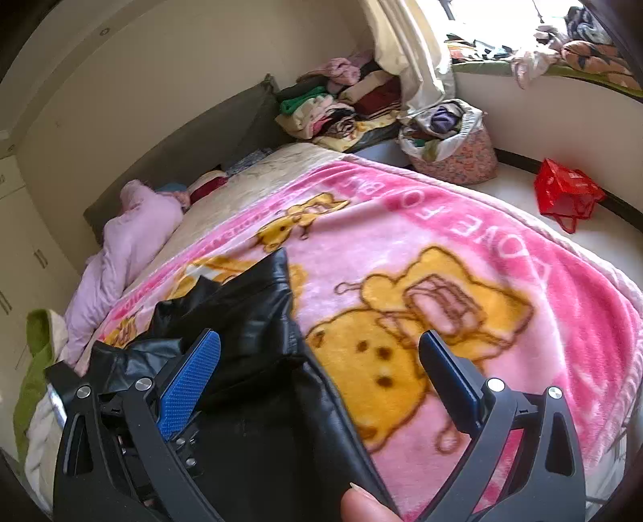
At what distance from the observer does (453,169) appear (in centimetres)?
113.6

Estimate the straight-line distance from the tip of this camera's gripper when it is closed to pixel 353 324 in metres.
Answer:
0.13

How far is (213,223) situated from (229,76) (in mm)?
1687

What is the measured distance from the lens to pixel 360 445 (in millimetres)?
140

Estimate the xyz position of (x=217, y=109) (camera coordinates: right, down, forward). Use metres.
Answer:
(-0.854, -1.294, 1.639)

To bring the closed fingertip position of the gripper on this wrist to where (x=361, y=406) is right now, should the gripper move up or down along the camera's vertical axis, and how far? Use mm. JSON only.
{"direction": "down", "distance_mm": 81}

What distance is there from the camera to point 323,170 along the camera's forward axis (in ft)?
2.30

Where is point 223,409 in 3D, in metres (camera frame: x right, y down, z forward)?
(-0.101, 0.153, 0.212)

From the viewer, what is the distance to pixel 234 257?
50.4 centimetres

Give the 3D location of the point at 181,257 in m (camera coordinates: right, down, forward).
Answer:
(-0.437, -0.021, 0.697)

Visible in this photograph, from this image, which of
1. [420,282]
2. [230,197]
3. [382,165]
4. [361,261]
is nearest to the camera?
[420,282]

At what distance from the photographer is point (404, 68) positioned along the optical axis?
120.8 cm

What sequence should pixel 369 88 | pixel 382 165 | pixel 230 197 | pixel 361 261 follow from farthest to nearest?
pixel 369 88, pixel 230 197, pixel 382 165, pixel 361 261

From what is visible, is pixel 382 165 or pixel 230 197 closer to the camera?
pixel 382 165

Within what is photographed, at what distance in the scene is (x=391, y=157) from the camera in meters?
1.46

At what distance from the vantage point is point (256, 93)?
1623mm

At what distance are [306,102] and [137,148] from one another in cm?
157.8

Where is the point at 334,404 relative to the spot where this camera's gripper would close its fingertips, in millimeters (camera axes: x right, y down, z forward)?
(11, 72, 39)

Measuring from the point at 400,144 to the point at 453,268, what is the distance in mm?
1335

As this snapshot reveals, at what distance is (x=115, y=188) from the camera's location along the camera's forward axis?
1.58m

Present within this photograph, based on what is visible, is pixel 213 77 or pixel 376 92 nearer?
pixel 376 92

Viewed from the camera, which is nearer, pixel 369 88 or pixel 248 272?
pixel 248 272

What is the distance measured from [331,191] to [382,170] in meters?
0.14

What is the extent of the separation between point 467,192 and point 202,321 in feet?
1.47

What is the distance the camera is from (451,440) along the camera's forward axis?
0.12 meters

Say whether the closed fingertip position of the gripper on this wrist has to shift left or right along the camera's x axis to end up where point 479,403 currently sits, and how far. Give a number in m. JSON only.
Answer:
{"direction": "right", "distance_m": 0.050}

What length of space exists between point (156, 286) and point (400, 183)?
26.98 inches
